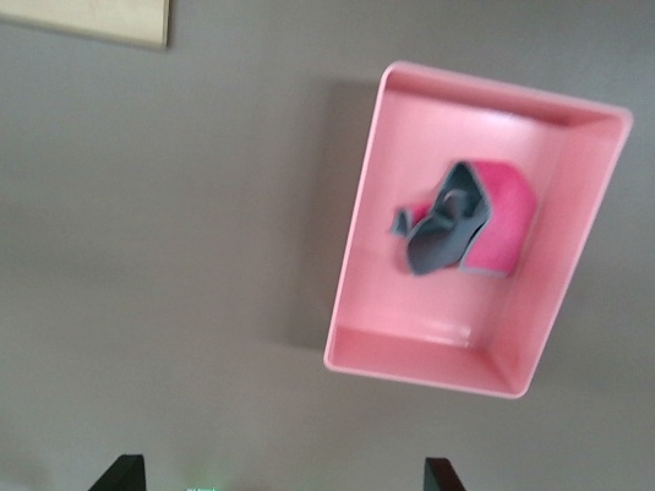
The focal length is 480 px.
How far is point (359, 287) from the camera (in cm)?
61.1
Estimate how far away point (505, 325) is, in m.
0.615
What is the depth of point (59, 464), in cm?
71.3
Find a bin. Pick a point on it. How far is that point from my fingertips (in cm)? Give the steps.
Where the fingertips would meet: pixel (290, 468), depth: about 16.4 cm
Bin: pixel (358, 276), depth: about 60.6 cm
Ahead = object depth - fingertip depth = 60.6 - 16.4 = 44.2 cm
Right of the fingertips: about 5.7 cm
Down from the fingertips: about -8.5 cm
Straight-line distance = sqrt(ahead^2 + right^2 + down^2) = sqrt(44.2^2 + 5.7^2 + (-8.5)^2) = 45.4 cm
